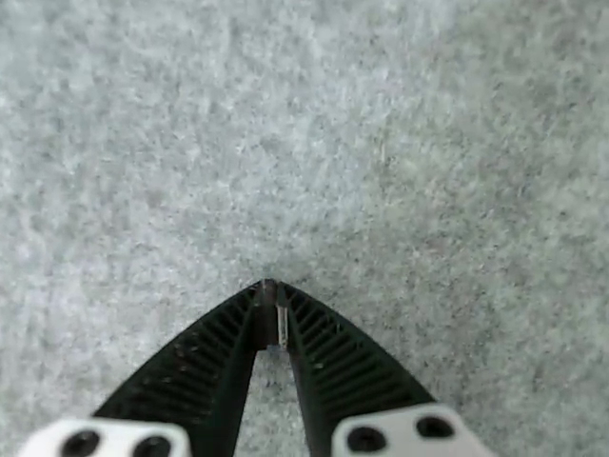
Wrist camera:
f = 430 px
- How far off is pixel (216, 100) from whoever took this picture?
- 11.3 cm
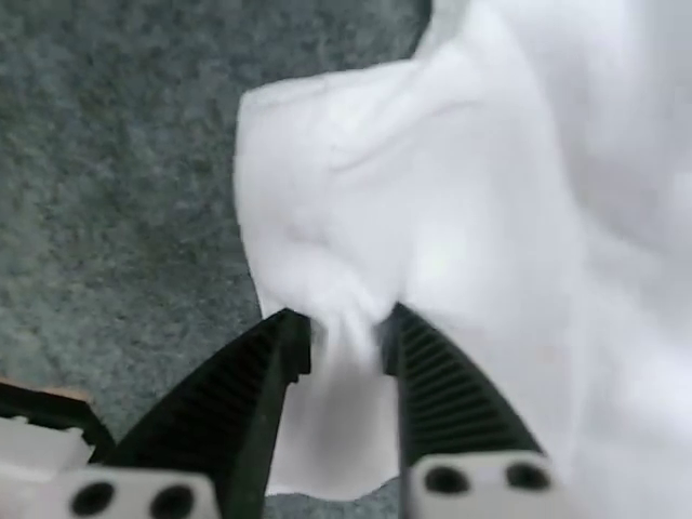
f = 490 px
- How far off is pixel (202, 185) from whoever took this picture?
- 10.4 cm
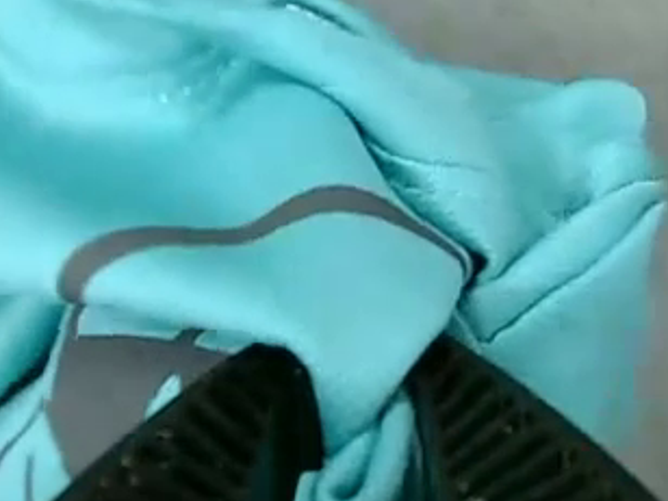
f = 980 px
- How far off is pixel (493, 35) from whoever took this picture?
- 31.9 cm
